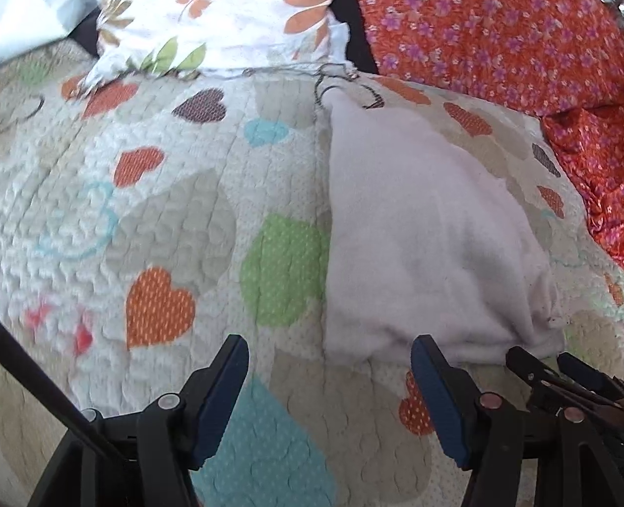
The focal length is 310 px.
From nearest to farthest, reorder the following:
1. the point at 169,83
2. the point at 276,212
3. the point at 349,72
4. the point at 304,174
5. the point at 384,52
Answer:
1. the point at 276,212
2. the point at 304,174
3. the point at 169,83
4. the point at 349,72
5. the point at 384,52

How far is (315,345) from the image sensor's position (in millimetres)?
189

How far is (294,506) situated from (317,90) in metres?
0.446

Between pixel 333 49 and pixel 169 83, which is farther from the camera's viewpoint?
pixel 333 49

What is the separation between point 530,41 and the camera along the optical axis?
14.43 inches

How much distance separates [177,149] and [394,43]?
425mm

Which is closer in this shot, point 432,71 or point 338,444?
point 338,444

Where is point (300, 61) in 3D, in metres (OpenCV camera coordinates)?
(-0.021, -0.290, 0.396)

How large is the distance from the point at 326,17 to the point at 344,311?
0.423 metres

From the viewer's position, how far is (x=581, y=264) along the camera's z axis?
290mm

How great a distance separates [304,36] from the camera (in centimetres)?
36.5

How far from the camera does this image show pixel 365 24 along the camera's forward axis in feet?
1.379

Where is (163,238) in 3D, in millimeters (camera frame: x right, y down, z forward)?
(-118, -12, 222)

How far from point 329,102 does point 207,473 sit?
1.118 feet

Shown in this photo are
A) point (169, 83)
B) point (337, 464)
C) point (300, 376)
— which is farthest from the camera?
point (169, 83)

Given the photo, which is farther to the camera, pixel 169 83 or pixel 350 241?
pixel 169 83

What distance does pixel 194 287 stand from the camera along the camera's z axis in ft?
0.664

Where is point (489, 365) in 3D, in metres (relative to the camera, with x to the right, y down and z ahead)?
(0.135, 0.086, 0.193)

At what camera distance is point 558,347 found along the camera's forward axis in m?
0.190

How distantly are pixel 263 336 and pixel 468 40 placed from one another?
58.5 cm

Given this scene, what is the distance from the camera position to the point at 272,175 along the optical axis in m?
0.274

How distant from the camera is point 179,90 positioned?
13.68 inches

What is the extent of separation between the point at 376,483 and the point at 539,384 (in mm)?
116
